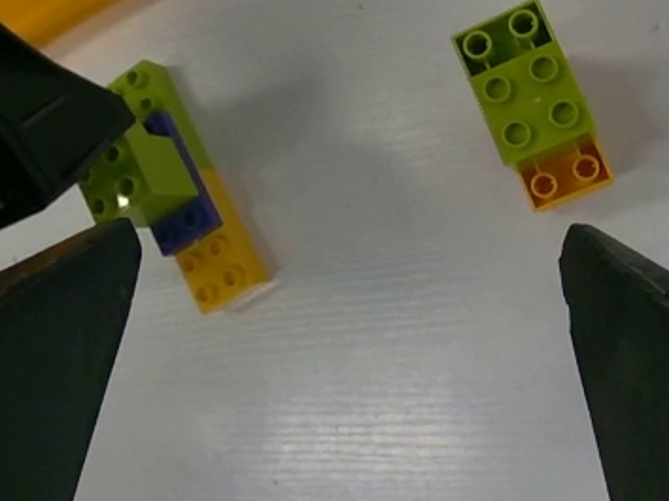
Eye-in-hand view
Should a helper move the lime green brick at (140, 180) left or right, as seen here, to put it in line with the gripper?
Right.
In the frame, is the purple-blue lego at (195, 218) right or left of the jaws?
Left.
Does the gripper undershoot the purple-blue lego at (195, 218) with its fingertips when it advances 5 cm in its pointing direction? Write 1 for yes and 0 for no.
1
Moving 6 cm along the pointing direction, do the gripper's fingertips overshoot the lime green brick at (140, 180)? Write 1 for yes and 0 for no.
0
